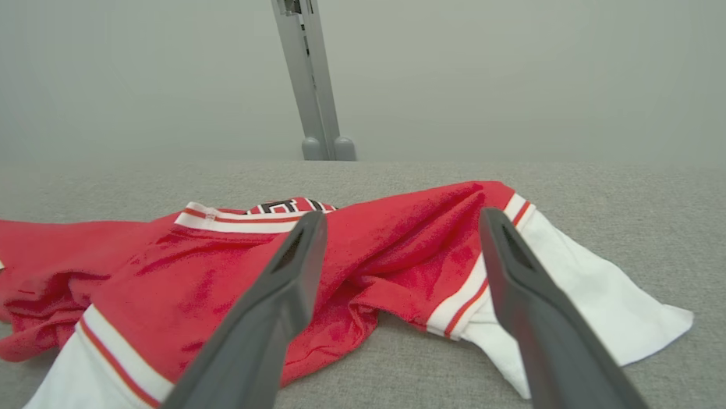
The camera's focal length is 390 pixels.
Depth difference? pixel (614, 65) vs. pixel (330, 281).

about 35.7 cm

I need the actual distance from the garment at pixel (217, 279) to pixel (12, 243), not the on-screen one.

about 21.2 cm

Depth to the garment at pixel (217, 279), please.

about 22.4 cm

